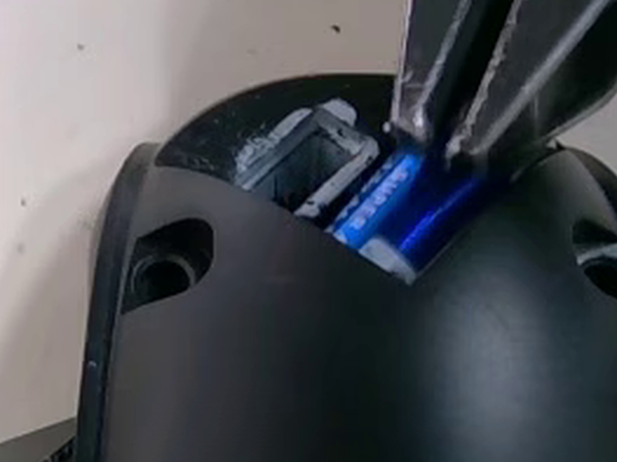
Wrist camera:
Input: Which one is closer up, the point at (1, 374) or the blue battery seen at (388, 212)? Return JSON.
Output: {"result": "blue battery seen at (388, 212)"}
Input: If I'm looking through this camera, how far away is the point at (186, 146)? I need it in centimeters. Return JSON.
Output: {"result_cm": 9.7}
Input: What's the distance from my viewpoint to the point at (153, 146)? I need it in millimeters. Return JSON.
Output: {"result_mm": 106}
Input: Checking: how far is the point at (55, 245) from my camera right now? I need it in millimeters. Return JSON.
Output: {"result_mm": 120}
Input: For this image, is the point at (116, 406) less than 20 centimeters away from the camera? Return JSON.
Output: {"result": true}
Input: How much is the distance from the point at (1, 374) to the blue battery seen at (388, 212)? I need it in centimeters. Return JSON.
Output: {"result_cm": 5.3}
